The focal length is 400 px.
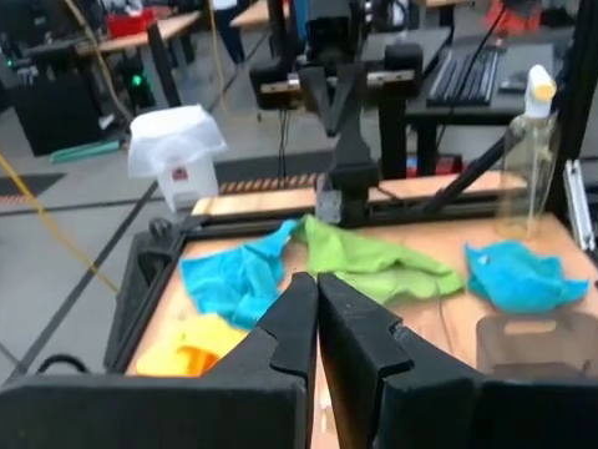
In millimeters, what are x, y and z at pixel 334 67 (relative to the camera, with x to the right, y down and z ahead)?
(38, -171, 444)

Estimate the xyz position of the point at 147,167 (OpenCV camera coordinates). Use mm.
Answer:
(-1005, -375, 2628)

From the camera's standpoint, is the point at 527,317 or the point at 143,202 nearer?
the point at 527,317

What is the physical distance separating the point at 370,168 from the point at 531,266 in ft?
0.99

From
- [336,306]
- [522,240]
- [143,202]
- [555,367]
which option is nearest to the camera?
[336,306]

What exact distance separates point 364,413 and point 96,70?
5.56 metres

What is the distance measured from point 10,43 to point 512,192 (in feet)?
17.07

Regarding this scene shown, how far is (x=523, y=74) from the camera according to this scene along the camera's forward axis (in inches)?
45.12

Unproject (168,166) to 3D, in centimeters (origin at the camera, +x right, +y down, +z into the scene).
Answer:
(-86.1, -38.1, 262.5)

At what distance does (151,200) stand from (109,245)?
0.59 meters

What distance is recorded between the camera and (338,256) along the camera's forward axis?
2.403 feet

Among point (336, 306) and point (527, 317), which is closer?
point (336, 306)

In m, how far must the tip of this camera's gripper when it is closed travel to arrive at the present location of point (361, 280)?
0.59

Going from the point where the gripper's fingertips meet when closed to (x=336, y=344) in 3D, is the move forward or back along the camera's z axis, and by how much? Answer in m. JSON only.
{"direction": "back", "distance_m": 0.020}

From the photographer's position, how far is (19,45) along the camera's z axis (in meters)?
4.16

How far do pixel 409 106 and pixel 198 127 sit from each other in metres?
1.72

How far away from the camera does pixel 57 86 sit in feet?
13.50

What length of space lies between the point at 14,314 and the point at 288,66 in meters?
2.52

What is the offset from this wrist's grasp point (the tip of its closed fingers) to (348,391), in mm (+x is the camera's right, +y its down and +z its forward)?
(5, 14, -28)

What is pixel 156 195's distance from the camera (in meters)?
3.26

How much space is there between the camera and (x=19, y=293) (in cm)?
240.4

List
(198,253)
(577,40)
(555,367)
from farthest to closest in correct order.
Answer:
1. (198,253)
2. (577,40)
3. (555,367)

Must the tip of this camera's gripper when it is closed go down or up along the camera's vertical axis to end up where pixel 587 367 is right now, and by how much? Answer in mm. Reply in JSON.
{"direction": "down", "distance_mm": 153}

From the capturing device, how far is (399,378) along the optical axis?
59 millimetres

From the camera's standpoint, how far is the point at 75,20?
14.491 feet

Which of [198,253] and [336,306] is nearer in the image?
[336,306]

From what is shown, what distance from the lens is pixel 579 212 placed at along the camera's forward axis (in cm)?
70.2
